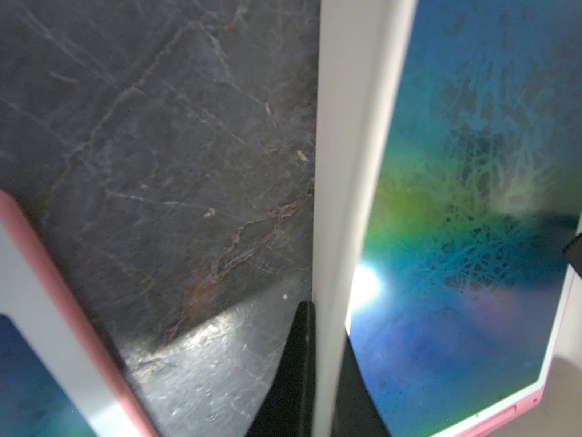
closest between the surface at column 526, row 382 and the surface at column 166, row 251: the surface at column 166, row 251
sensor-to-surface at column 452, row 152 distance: 9.1 centimeters
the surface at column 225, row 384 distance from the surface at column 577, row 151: 18.9 centimeters
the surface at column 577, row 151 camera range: 10.5 centimeters
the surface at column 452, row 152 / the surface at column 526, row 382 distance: 16.8 centimeters
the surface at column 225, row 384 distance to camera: 10.2 centimeters
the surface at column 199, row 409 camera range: 9.9 centimeters
